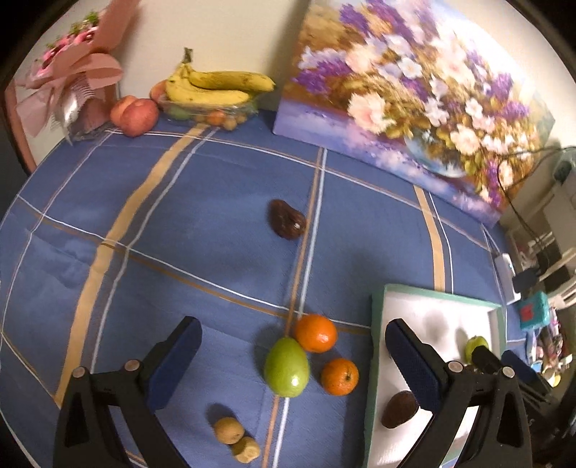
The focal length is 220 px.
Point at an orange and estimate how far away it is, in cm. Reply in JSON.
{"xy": [315, 332], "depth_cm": 17.3}
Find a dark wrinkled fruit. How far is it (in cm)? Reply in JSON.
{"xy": [287, 221], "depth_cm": 23.1}
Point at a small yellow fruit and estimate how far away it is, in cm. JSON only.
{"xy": [229, 431], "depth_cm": 12.8}
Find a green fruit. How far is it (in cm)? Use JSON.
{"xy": [287, 368], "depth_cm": 15.5}
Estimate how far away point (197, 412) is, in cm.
14.3
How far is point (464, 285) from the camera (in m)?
0.277
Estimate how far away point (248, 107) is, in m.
0.311
